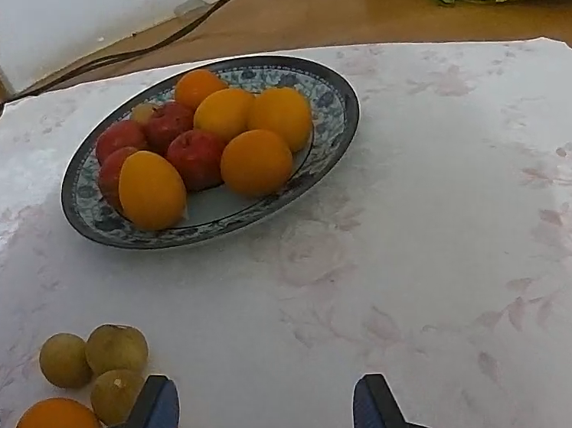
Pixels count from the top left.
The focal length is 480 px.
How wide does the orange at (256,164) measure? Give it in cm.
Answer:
3.4 cm
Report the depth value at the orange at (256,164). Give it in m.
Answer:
0.209 m
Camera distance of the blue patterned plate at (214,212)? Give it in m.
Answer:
0.229 m
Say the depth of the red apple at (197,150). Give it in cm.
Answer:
22.4 cm
